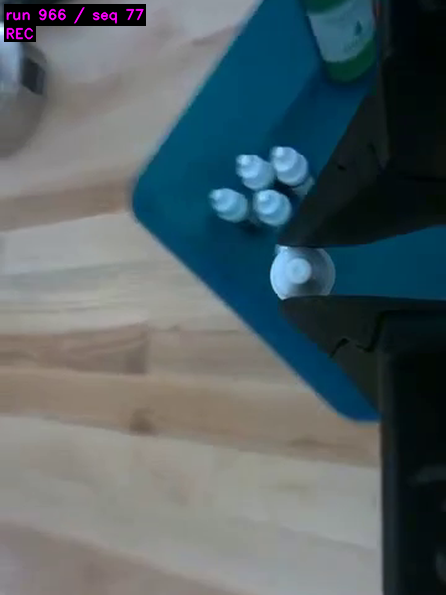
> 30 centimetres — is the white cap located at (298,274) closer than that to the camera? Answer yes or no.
Yes
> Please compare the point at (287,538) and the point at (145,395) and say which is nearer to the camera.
The point at (287,538)
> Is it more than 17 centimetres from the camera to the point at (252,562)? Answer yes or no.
Yes
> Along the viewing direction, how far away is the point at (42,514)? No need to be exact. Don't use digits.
Thirty-two centimetres
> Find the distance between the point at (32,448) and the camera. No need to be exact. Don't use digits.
Thirty-four centimetres
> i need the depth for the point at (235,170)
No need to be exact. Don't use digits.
Twenty-eight centimetres
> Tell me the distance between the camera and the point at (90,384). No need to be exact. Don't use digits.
Thirty-two centimetres
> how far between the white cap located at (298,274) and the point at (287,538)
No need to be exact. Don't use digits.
Twenty centimetres
